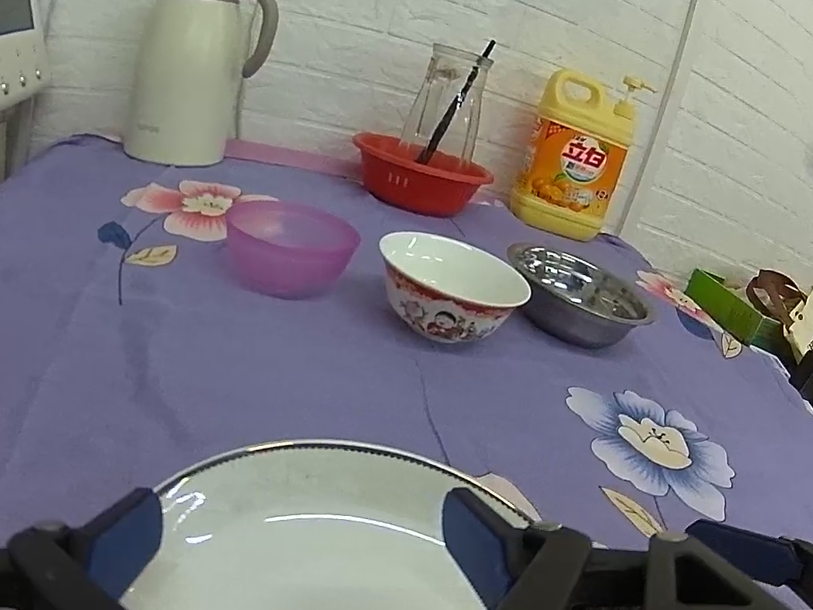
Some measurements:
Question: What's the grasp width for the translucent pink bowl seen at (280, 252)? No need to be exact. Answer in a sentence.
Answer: The width of the translucent pink bowl seen at (280, 252) is 89 millimetres.

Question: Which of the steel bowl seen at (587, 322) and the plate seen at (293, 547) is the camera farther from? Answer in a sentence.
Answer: In this photo, of the steel bowl seen at (587, 322) and the plate seen at (293, 547), the more distant one is the steel bowl.

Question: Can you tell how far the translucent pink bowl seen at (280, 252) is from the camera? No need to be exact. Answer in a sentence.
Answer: Relative to the camera, the translucent pink bowl seen at (280, 252) sits at a depth of 383 millimetres.

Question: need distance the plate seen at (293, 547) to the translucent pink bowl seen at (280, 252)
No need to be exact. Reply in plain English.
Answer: Straight-line distance, the plate seen at (293, 547) to the translucent pink bowl seen at (280, 252): 227 millimetres.

